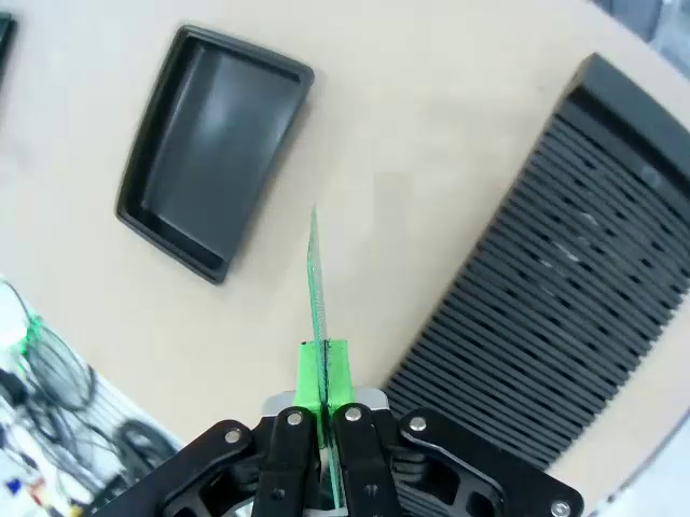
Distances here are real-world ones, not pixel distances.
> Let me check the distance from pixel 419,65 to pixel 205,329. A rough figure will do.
about 0.31 m
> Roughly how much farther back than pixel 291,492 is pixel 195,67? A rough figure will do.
about 0.22 m
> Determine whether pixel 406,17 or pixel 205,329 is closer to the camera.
pixel 406,17
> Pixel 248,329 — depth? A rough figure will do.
about 0.35 m
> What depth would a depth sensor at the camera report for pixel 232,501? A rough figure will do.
about 0.09 m
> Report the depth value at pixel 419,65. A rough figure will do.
about 0.26 m
